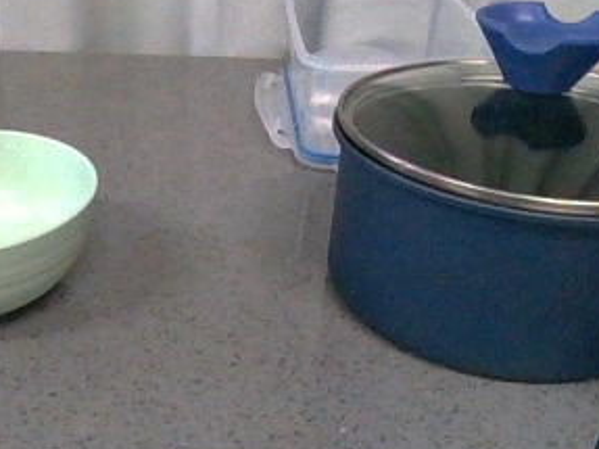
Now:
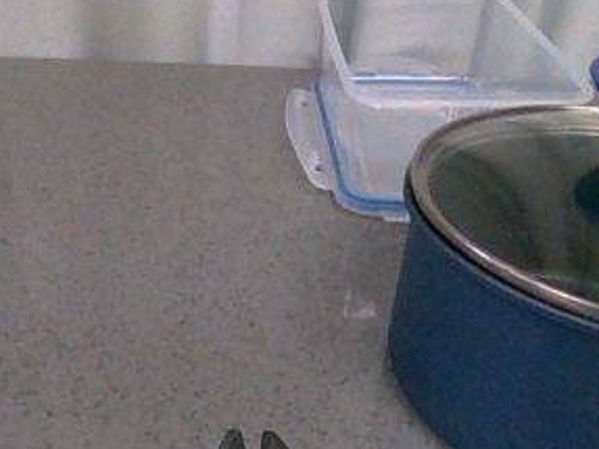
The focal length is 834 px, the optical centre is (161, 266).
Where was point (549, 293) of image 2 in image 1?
[440, 180]
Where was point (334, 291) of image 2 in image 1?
[288, 224]
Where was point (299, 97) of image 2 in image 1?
[268, 78]
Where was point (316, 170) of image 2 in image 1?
[278, 133]
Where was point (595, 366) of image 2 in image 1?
[474, 239]
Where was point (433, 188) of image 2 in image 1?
[355, 116]
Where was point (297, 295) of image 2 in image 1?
[256, 228]
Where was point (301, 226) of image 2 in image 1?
[263, 178]
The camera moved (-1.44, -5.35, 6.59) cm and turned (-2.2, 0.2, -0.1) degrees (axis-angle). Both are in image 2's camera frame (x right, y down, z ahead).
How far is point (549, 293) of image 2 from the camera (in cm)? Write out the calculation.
Same point in image 1: (440, 180)
Lens distortion: small
Without the rotation = (440, 180) rotated by (2.2, -0.2, 0.1) degrees = (438, 148)
Disparity in y = 148 - 293 = -145 px
Pixels from centre = 148 - 266 = -118 px
Depth = (focal length * move down - pixels from centre * move ahead) / disparity = (834 * (-5.35) - (-118) * 6.59) / (-145) = (-4461.9 - (-777.62)) / (-145) = -3684.28 / (-145) = 25.4 cm
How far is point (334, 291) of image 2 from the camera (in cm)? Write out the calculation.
Same point in image 1: (288, 224)
Lens distortion: small
Without the rotation = (288, 224) rotated by (2.2, -0.2, 0.1) degrees = (285, 192)
Disparity in y = 192 - 291 = -99 px
Pixels from centre = 192 - 266 = -74 px
Depth = (focal length * move down - pixels from centre * move ahead) / disparity = (834 * (-5.35) - (-74) * 6.59) / (-99) = (-4461.9 - (-487.66)) / (-99) = -3974.24 / (-99) = 40.1 cm
